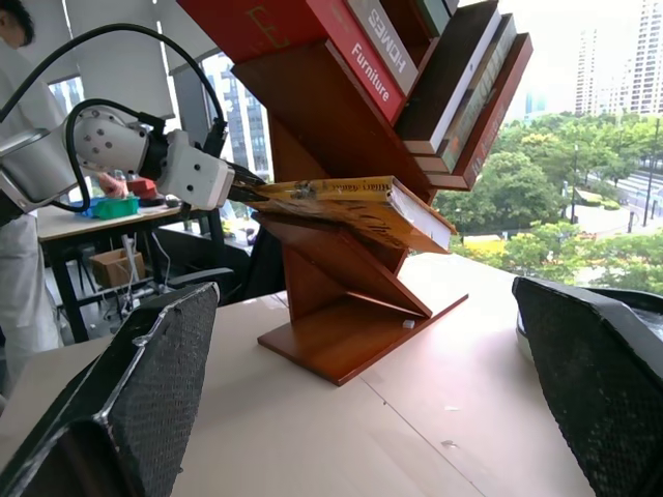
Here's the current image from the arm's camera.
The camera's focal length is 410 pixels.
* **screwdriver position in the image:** no screwdriver in this image
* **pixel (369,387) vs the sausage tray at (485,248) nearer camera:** not in this picture
